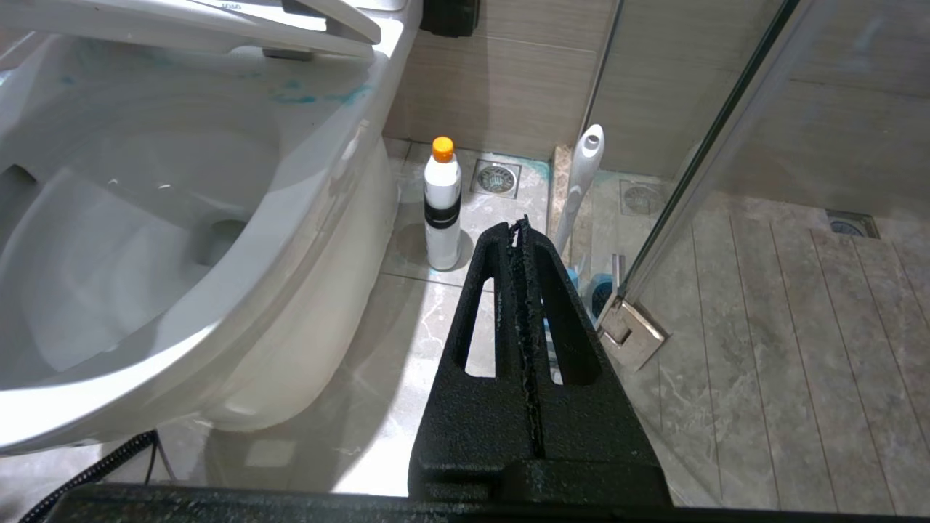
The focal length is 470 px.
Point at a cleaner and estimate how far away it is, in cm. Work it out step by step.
Pixel: (442, 205)
Endpoints: (424, 203), (461, 203)
Apparent span = 461 - 424 = 37 px
Real span ≈ 6.0 cm
Distance from the camera = focal length * real span / apparent span = 470 * 6.0 / 37 = 76.2 cm
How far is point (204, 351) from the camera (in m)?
0.386
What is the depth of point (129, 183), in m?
0.592
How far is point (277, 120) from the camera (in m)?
0.514
